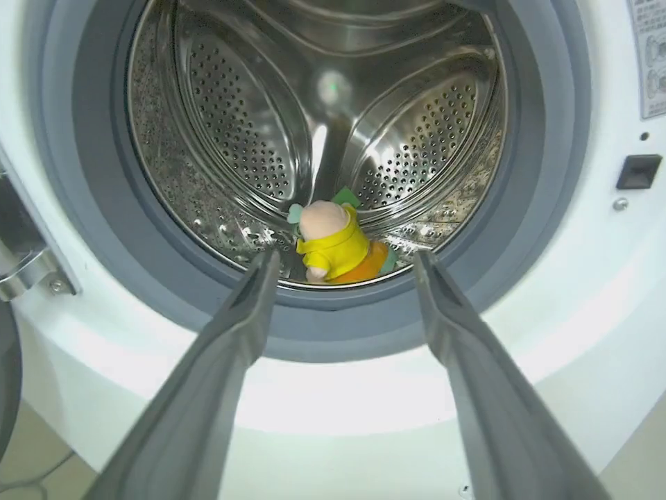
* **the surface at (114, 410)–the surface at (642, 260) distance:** 18 inches
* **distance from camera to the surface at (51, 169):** 9 inches
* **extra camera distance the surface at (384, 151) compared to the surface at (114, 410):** 10 inches
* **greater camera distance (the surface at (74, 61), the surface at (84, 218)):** the surface at (84, 218)
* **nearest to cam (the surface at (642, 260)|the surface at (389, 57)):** the surface at (642, 260)
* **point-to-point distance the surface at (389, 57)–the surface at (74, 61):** 17 inches
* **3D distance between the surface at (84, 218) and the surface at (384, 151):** 19 inches
